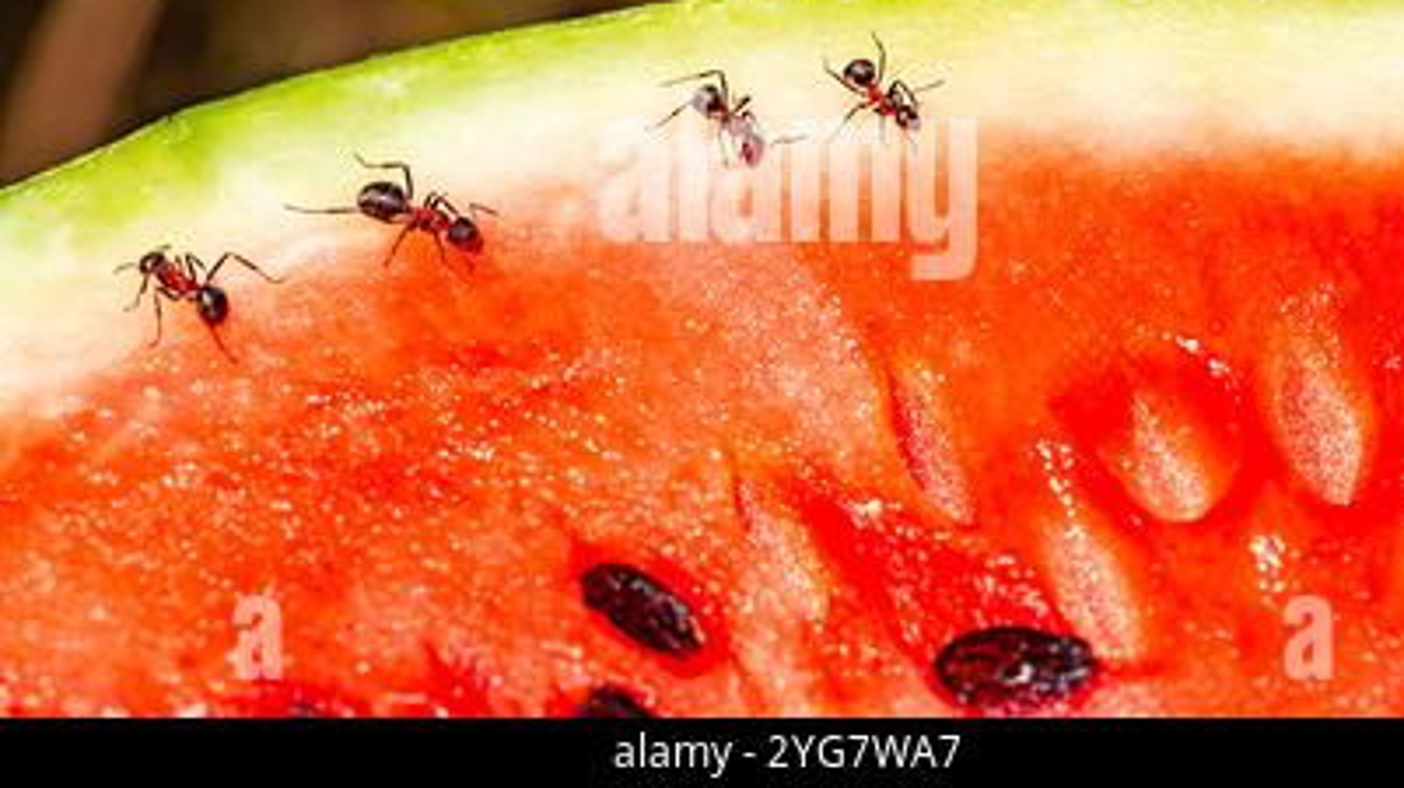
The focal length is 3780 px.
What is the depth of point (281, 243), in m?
0.22
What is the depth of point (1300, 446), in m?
0.22
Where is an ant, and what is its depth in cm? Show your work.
Position in the image: (411, 211)
Edges: (288, 204), (481, 232)
Apparent span = √((481 - 288)² + (232 - 204)²) = 195 px
Real span ≈ 1.1 cm
Depth = focal length × real span / apparent span = 3780 × 1.1 / 195 = 21.3 cm
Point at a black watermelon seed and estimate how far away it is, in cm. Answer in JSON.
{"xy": [1013, 667], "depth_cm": 20.9}
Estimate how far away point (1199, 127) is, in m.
0.22
